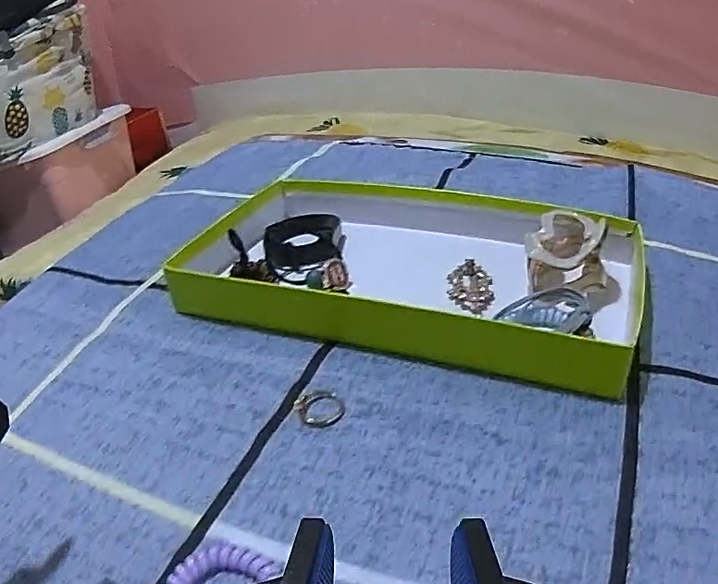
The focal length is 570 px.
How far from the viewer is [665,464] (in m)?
0.217

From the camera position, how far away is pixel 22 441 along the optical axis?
26.8cm

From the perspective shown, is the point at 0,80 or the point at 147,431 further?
the point at 0,80

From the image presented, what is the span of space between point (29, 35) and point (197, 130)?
2.523ft

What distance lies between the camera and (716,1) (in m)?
1.046

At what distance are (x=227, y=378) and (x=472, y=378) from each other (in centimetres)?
12.8

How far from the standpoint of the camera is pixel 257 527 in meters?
0.211

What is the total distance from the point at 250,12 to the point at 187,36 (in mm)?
263

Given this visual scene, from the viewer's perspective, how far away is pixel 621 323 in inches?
12.09

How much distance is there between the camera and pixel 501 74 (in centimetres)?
140.5

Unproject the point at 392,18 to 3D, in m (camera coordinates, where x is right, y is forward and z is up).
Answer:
(0.082, 1.443, 0.762)

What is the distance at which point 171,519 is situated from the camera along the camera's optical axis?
21.8cm

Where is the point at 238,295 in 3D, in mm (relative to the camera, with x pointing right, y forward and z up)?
(-70, 325, -1)

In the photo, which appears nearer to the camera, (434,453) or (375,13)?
(434,453)

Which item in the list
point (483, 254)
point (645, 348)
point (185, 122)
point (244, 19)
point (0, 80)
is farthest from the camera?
point (185, 122)

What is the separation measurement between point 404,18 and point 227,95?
2.149 ft

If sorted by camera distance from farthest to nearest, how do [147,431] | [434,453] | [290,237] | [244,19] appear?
[244,19]
[290,237]
[147,431]
[434,453]

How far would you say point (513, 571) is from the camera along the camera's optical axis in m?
0.184

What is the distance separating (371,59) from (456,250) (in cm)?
130.9

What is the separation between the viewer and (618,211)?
0.428 m

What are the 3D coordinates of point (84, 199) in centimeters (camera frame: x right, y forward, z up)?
(-74.7, 142.8, 27.9)

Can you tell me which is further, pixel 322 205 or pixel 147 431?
pixel 322 205

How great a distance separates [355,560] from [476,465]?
68 millimetres
